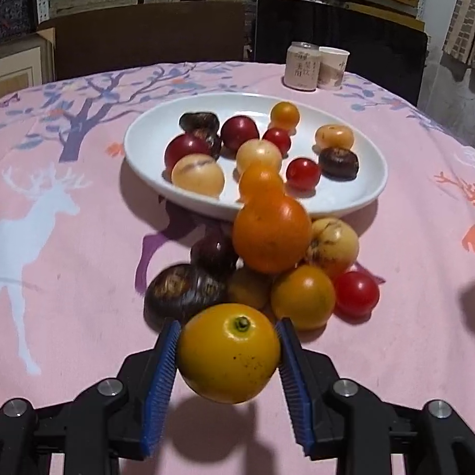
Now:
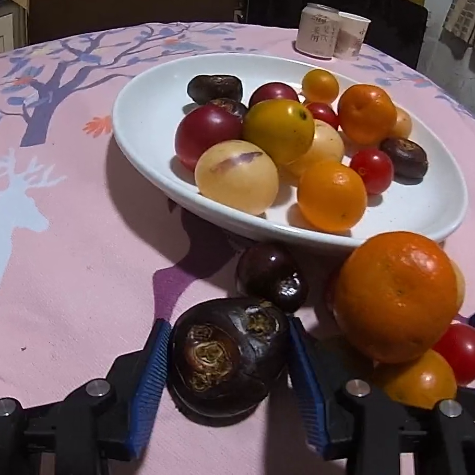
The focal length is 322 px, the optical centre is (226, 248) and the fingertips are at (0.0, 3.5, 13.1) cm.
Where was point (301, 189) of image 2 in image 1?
[241, 183]
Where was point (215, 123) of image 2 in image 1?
[188, 145]
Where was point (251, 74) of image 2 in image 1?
[229, 109]
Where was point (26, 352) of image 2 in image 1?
[59, 278]
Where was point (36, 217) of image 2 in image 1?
[71, 206]
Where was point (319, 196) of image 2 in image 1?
[250, 186]
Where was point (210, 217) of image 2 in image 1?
[182, 202]
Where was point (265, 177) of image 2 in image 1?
[212, 174]
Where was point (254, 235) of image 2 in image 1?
[208, 210]
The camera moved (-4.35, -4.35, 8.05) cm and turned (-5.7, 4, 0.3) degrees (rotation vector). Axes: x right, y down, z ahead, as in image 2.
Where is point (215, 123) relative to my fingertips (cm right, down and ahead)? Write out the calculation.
In image 1: (188, 145)
Lens distortion: small
With the camera's turn undone = (188, 145) rotated by (5.7, -4, -0.3) degrees = (162, 107)
Disparity in x = 162 - 215 = -53 px
Pixels from centre = 162 - 226 = -64 px
Depth = (focal length * move right - pixels from centre * move ahead) / disparity = (322 * (-4.35) - (-64) * 8.05) / (-53) = (-1400.7 - (-515.2)) / (-53) = -885.5 / (-53) = 16.7 cm
Right of the camera: about -0.6 cm
Down from the camera: about -6.9 cm
From the fingertips = (right, down, depth) - fingertips = (-0.6, -6.9, 16.7) - (0.0, 3.5, 13.1) = (-0.6, -10.4, 3.6) cm
If I closed now, would that point be between the fingertips? no
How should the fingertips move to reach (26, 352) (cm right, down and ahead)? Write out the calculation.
In image 1: (59, 278)
Lens distortion: too large to triangulate
Estimated depth: about 11.3 cm
Right of the camera: about -8.6 cm
Down from the camera: about 4.5 cm
From the fingertips = (right, down, depth) - fingertips = (-8.6, 4.5, 11.3) - (0.0, 3.5, 13.1) = (-8.6, 1.0, -1.8) cm
If I closed now, would that point be between the fingertips? no
